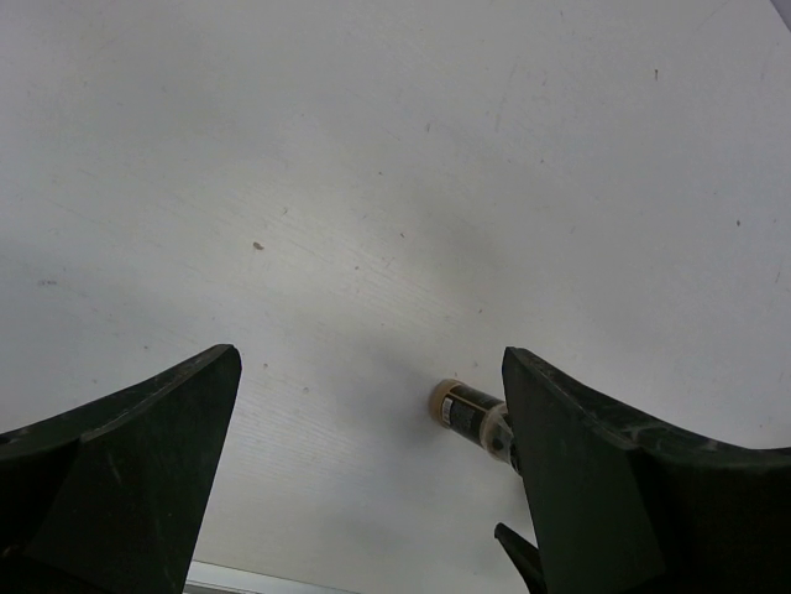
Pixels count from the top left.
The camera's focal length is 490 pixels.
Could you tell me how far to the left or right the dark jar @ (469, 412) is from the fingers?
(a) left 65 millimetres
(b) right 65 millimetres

(b)

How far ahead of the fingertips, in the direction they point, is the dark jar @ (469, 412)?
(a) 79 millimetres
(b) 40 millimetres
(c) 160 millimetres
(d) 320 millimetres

(a)

